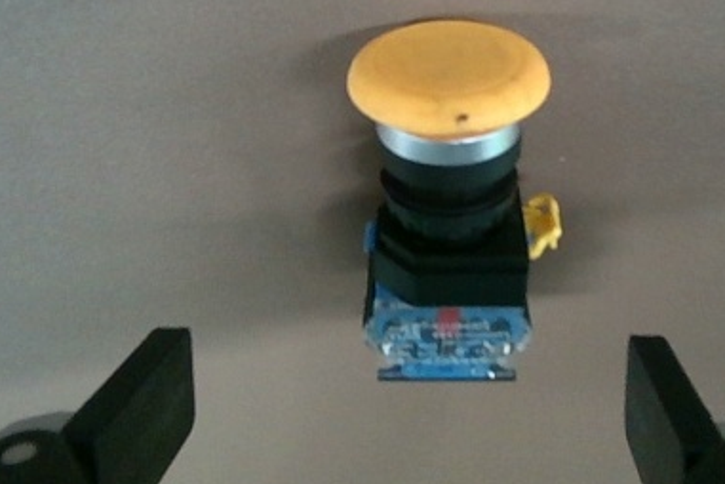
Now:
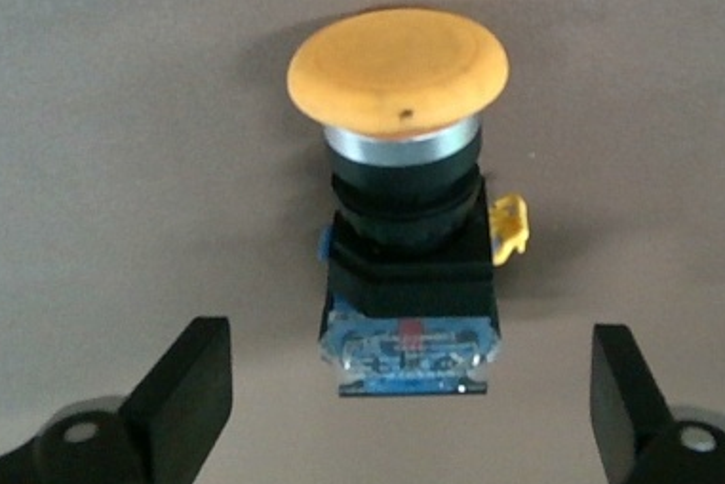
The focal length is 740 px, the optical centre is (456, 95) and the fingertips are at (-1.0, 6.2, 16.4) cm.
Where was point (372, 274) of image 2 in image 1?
[415, 265]
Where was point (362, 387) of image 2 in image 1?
[399, 372]
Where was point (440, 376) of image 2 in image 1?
[473, 363]
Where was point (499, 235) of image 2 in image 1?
[533, 232]
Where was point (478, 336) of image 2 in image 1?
[511, 326]
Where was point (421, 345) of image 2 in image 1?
[457, 333]
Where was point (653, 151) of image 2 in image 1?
[675, 157]
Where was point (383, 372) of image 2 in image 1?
[420, 358]
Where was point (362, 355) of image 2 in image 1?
[402, 341]
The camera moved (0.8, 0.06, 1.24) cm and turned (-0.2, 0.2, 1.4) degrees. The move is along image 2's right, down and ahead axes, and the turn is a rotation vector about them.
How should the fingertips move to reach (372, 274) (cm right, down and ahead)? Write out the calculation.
Same point in image 1: (415, 265)
Lens distortion: small
Corrected for the turn = (415, 265) rotated by (0.2, -0.2, -1.4) degrees = (417, 263)
Disparity in x = 417 - 372 = 45 px
Pixels from centre = 417 - 456 = -39 px
Depth = (focal length * move right - pixels from centre * move ahead) / disparity = (740 * 0.8 - (-39) * 1.24) / 45 = (592 - (-48.36)) / 45 = 640.36 / 45 = 14.2 cm
Right of the camera = (x - centre x) * depth / focal length = (372 - 456) * 14.2 / 740 = -1.6 cm
Down from the camera = (y - centre y) * depth / focal length = (274 - 95) * 14.2 / 740 = 3.4 cm
Offset = (right, down, depth) - fingertips = (-1.6, 3.4, 14.2) - (-1.0, 6.2, 16.4) = (-0.6, -2.8, -2.2) cm
Between the fingers? no
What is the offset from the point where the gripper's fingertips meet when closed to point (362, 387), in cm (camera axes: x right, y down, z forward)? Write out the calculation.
Same point in image 1: (399, 372)
Lens distortion: small
Corrected for the turn = (399, 372) rotated by (0.2, -0.2, -1.4) degrees = (403, 370)
Disparity in x = 403 - 362 = 41 px
Pixels from centre = 403 - 456 = -53 px
Depth = (focal length * move right - pixels from centre * move ahead) / disparity = (740 * 0.8 - (-53) * 1.24) / 41 = (592 - (-65.72)) / 41 = 657.72 / 41 = 16.0 cm
Right of the camera = (x - centre x) * depth / focal length = (362 - 456) * 16.0 / 740 = -2.0 cm
Down from the camera = (y - centre y) * depth / focal length = (387 - 95) * 16.0 / 740 = 6.3 cm
Offset = (right, down, depth) - fingertips = (-2.0, 6.3, 16.0) - (-1.0, 6.2, 16.4) = (-1.0, 0.1, -0.4) cm
Between the fingers? yes
